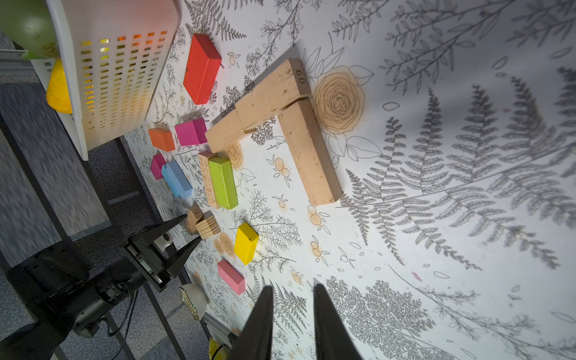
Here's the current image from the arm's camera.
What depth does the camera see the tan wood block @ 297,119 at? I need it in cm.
About 15.2 cm.
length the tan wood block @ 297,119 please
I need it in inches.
About 3.0 in.
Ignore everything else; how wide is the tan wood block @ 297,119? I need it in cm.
About 2.7 cm.
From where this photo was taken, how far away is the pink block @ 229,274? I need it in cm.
About 35.2 cm.
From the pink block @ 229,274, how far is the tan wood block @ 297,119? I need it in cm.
About 30.1 cm.
